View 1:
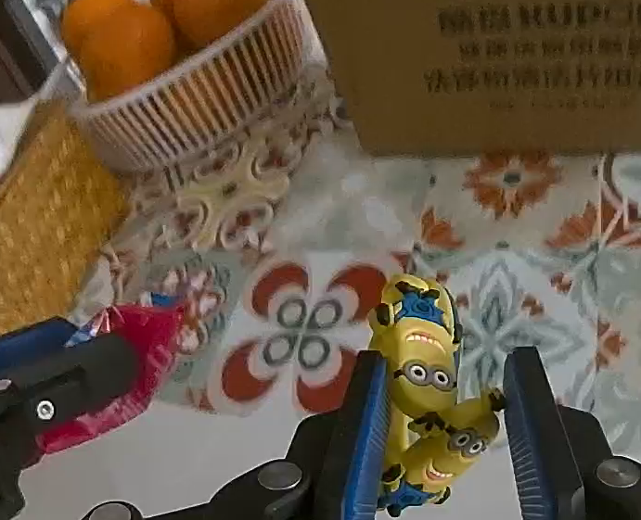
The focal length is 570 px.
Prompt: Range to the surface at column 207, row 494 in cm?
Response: 24.5 cm.

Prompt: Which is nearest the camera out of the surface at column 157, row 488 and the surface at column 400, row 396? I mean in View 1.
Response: The surface at column 400, row 396.

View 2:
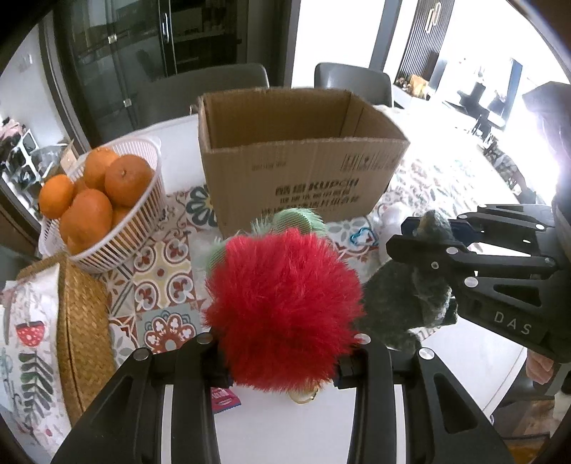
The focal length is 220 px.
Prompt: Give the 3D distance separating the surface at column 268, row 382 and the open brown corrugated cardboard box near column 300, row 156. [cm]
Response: 18.1 cm.

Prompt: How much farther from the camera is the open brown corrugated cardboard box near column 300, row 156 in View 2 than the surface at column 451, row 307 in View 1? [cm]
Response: 5.7 cm.

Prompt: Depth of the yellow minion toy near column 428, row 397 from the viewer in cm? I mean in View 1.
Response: 11.7 cm.

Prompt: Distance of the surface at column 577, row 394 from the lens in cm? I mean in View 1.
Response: 20.6 cm.

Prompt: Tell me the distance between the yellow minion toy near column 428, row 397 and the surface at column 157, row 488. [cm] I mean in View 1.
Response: 19.3 cm.

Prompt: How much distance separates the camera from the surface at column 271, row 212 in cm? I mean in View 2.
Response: 25.7 cm.

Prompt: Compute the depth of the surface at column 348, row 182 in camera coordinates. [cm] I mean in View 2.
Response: 24.3 cm.

